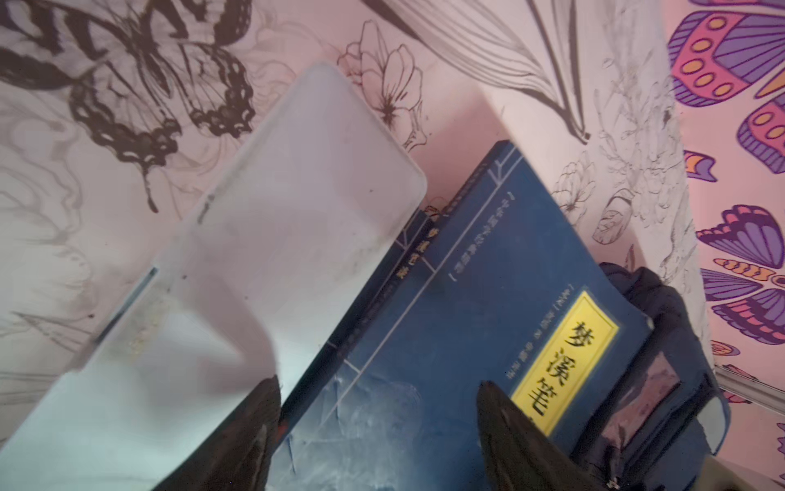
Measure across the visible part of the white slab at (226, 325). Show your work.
True span ≈ 5.8 cm
Edges: (158, 271), (296, 381)
Span in the image = √((296 - 158)² + (381 - 271)²) = 176 px
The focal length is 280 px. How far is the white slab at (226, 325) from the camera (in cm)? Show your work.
Depth = focal length × true span / span in the image = 280 × 5.8 / 176 = 9.2 cm
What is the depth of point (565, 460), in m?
0.068
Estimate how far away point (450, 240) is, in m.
0.121
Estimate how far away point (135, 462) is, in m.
0.085
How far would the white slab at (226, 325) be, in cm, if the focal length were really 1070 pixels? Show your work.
Depth = focal length × true span / span in the image = 1070 × 5.8 / 176 = 35.3 cm
